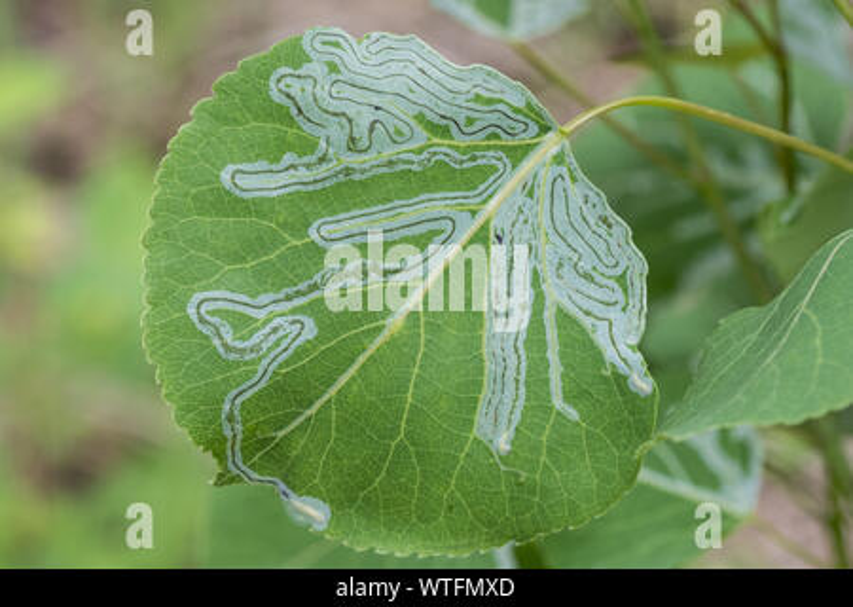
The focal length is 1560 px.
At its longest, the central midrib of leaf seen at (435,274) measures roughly 4.4cm.
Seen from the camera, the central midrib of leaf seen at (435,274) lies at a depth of 15.0cm.
